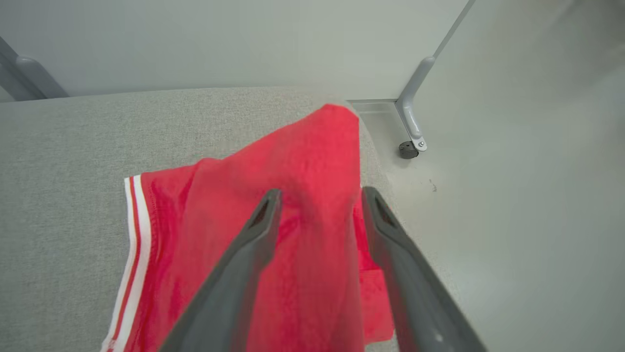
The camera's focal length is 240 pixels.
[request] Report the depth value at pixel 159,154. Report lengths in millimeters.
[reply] I'd estimate 269 mm.
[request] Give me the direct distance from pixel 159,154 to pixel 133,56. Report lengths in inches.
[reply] Around 15.2 in.
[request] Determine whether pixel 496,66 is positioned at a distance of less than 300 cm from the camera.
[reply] yep
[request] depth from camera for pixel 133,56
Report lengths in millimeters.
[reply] 501 mm from the camera.
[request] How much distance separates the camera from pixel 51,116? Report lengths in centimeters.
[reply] Close to 27.8 cm.
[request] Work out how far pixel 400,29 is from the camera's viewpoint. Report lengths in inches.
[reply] About 22.4 in.
